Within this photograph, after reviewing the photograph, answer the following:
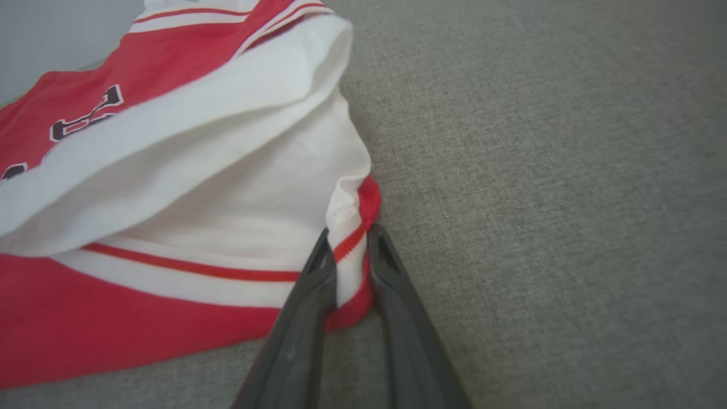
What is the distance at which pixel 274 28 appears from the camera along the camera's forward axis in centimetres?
15.8

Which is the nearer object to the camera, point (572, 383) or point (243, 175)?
point (572, 383)

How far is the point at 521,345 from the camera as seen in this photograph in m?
0.074

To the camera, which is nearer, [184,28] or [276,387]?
[276,387]

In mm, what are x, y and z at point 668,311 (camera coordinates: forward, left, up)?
(71, -83, -23)

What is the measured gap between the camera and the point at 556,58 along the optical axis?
0.119 meters

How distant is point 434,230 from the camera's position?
0.093m

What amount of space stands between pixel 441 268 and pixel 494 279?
0.016m

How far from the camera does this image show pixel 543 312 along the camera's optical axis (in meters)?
0.077

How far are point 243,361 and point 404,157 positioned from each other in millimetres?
91

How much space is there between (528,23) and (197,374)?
0.208m

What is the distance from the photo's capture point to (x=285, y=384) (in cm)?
5.5

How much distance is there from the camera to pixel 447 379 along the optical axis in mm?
55

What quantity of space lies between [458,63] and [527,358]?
0.125 m

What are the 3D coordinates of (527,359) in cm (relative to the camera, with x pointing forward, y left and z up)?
(7.3, -4.4, -3.5)

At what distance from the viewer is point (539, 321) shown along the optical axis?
76 millimetres

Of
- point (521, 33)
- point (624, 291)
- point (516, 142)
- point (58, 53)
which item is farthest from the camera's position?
point (58, 53)

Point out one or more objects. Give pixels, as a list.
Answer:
- garment (171,171)
